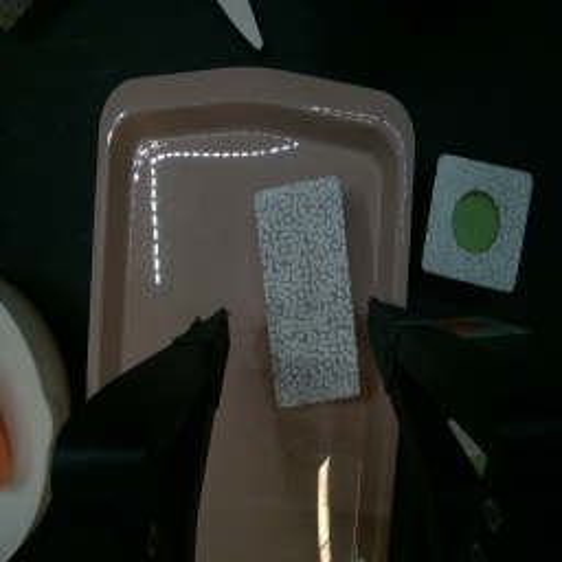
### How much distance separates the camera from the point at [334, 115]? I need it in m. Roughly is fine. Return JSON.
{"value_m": 0.16}

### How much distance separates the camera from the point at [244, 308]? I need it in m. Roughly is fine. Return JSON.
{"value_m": 0.17}

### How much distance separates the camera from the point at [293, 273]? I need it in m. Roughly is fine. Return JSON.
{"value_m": 0.15}

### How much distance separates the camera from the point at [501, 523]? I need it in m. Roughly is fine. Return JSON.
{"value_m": 0.07}

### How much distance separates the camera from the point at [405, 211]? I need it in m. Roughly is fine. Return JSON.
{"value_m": 0.15}

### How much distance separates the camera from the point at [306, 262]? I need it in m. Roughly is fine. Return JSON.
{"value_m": 0.15}

